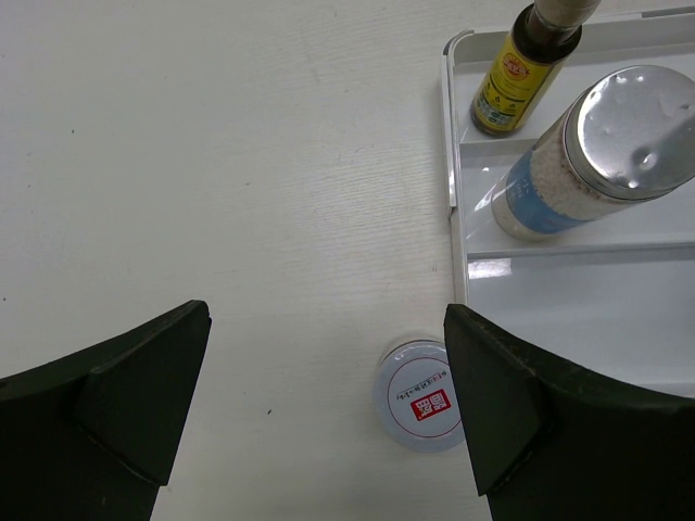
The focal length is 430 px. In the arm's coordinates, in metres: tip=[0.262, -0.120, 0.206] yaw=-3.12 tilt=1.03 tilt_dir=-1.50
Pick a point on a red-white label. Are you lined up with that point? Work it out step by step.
Red-white label: at (428, 406)
Spot straight below the gripper: (354, 321)
Gap right in the picture ≈ 0.047 m
Gap up in the picture ≈ -0.049 m
Picture right, in the arm's axes = (cos(yaw), sin(yaw)) = (cos(-3.12), sin(-3.12)) = (-1.000, -0.022)
Picture up, in the arm's axes = (-sin(yaw), cos(yaw)) = (0.022, -1.000)
Move = gap right · picture right + gap up · picture up = 0.047 · (-1.000, -0.022) + (-0.049) · (0.022, -1.000) = (-0.048, 0.048) m
Goal = tip + move = (0.262, -0.120) + (-0.048, 0.048) = (0.214, -0.072) m
Length of the move = √((-0.048)² + 0.048²) = 0.068 m
Lined up (within 0.02 m)? 0.068 ≥ 0.02, so no
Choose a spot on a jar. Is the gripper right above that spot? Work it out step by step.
Jar: at (619, 151)
Spot straight below the gripper: (354, 321)
Gap right in the picture ≈ 0.124 m
Gap up in the picture ≈ 0.069 m
Picture right, in the arm's axes = (cos(yaw), sin(yaw)) = (cos(-3.12), sin(-3.12)) = (-1.000, -0.022)
Picture up, in the arm's axes = (-sin(yaw), cos(yaw)) = (0.022, -1.000)
Move = gap right · picture right + gap up · picture up = 0.124 · (-1.000, -0.022) + 0.069 · (0.022, -1.000) = (-0.122, -0.072) m
Goal = tip + move = (0.262, -0.120) + (-0.122, -0.072) = (0.140, -0.192) m
Length of the move = √((-0.122)² + (-0.072)²) = 0.142 m
Lined up (within 0.02 m)? 0.142 ≥ 0.02, so no
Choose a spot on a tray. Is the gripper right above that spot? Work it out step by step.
Tray: at (602, 295)
Spot straight below the gripper: (354, 321)
Gap right in the picture ≈ 0.188 m
Gap up in the picture ≈ 0.018 m
Picture right, in the arm's axes = (cos(yaw), sin(yaw)) = (cos(-3.12), sin(-3.12)) = (-1.000, -0.022)
Picture up, in the arm's axes = (-sin(yaw), cos(yaw)) = (0.022, -1.000)
Move = gap right · picture right + gap up · picture up = 0.188 · (-1.000, -0.022) + 0.018 · (0.022, -1.000) = (-0.188, -0.022) m
Goal = tip + move = (0.262, -0.120) + (-0.188, -0.022) = (0.074, -0.142) m
Length of the move = √((-0.188)² + (-0.022)²) = 0.189 m
Lined up (within 0.02 m)? 0.189 ≥ 0.02, so no
